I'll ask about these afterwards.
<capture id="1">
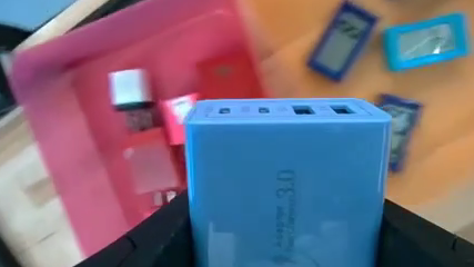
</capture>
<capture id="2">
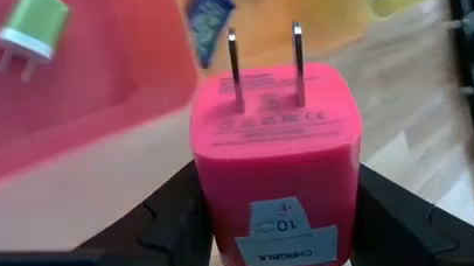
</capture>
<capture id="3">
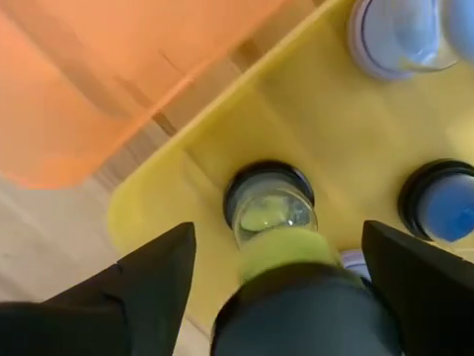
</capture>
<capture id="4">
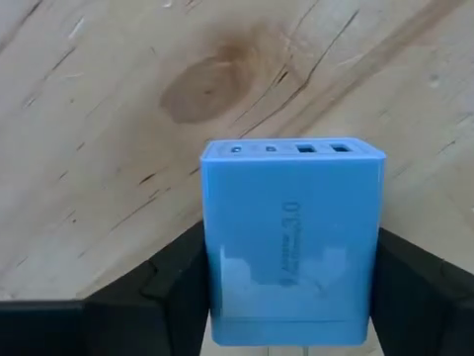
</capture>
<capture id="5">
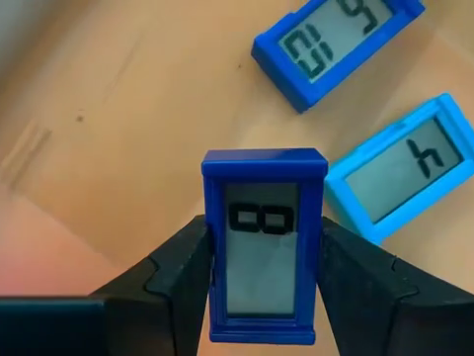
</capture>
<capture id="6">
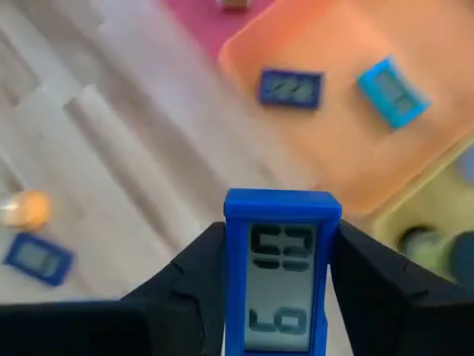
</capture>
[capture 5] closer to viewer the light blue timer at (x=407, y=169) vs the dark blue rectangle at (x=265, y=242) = the dark blue rectangle
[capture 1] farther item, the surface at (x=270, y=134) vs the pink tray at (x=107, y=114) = the pink tray at (x=107, y=114)
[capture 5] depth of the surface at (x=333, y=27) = 5.0 inches
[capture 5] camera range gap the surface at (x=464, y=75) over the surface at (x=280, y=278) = 1.9 inches
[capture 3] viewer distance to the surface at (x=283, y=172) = 6.2 inches
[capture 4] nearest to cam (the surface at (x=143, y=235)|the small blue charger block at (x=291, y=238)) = the small blue charger block at (x=291, y=238)
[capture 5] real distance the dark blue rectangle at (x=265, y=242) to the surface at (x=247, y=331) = 1.2 inches
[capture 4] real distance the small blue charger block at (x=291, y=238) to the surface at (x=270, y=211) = 0.3 inches
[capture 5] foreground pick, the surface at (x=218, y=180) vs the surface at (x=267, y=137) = the surface at (x=218, y=180)
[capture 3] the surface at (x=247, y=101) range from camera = 6.1 inches
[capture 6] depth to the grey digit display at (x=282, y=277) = 3.7 inches
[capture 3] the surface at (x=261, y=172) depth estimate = 6.2 inches
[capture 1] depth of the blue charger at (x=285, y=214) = 3.1 inches
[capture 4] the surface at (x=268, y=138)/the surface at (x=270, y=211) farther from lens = the surface at (x=268, y=138)
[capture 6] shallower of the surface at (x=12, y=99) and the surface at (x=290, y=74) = the surface at (x=290, y=74)
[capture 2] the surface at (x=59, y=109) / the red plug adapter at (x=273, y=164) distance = 8.4 inches
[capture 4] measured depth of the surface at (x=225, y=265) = 3.3 inches
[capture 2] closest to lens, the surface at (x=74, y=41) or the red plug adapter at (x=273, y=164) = the red plug adapter at (x=273, y=164)
